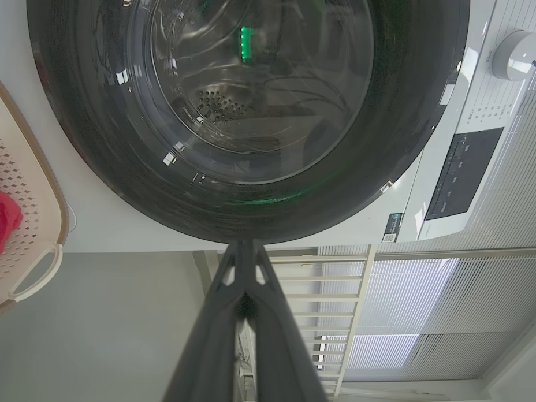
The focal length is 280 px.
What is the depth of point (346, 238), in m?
0.492
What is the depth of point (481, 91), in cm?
35.4
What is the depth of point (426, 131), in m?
0.335
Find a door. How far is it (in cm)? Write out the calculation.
Location: (106, 144)
Edges: (60, 121), (437, 121)
Size in pixels = 437 - 60 = 377 px
Real size ≈ 47.0 cm
Depth = focal length × real size / size in pixels = 280 × 47.0 / 377 = 34.9 cm
